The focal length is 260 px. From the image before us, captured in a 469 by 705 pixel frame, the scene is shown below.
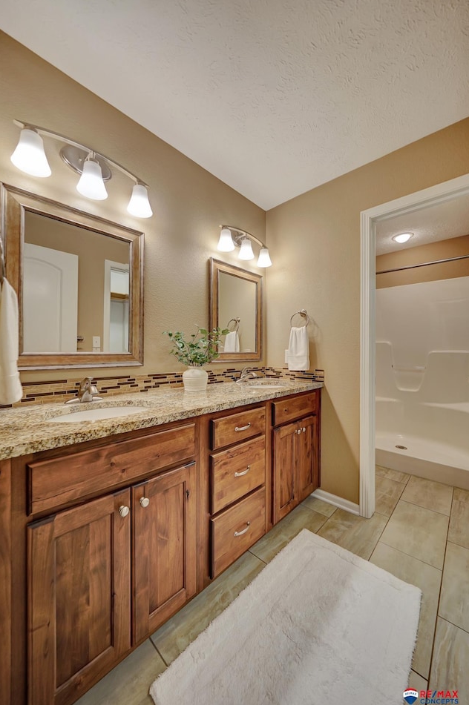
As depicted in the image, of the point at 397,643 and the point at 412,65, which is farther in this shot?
the point at 412,65

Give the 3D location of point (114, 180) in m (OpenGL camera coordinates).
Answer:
(-0.66, 0.95, -1.45)

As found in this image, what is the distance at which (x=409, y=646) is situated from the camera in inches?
39.6

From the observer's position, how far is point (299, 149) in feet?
5.60

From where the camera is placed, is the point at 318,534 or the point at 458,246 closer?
the point at 318,534

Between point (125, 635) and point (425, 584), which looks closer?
point (125, 635)

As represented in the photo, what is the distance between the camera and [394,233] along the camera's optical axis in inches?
105

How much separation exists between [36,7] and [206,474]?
6.62ft

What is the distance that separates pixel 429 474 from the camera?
2227 millimetres

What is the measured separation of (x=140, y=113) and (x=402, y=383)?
3.39 metres

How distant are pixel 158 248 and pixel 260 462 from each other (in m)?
1.42

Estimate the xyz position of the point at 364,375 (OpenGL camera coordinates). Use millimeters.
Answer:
(900, -160, -1810)

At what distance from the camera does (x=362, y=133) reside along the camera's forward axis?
1.58 m

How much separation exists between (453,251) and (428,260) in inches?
8.4

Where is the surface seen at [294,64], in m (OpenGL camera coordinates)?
(0.28, 1.34, -1.21)

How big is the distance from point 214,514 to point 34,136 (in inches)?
72.0

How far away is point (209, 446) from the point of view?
1.19 metres

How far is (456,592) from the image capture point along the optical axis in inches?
48.4

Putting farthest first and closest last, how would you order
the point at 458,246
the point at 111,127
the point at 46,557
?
the point at 458,246, the point at 111,127, the point at 46,557

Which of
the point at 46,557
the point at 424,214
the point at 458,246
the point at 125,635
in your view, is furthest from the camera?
the point at 458,246

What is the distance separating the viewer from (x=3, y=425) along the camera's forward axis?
2.81ft

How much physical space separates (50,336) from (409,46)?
6.71 feet

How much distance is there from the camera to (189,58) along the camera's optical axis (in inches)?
47.1
